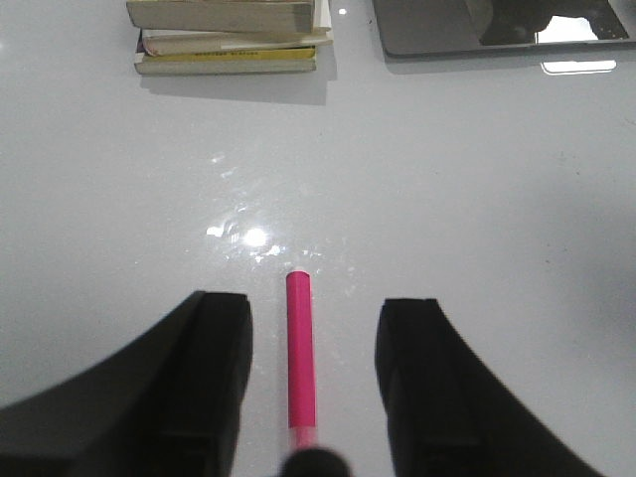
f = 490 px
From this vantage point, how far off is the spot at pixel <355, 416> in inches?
about 11.2 inches
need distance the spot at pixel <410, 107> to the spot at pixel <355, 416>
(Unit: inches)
about 9.7 inches
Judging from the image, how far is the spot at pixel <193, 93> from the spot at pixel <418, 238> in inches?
about 8.9 inches
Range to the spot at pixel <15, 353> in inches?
about 11.9 inches
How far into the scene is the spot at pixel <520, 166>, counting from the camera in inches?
about 14.9 inches
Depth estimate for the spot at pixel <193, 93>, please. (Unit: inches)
about 16.3 inches
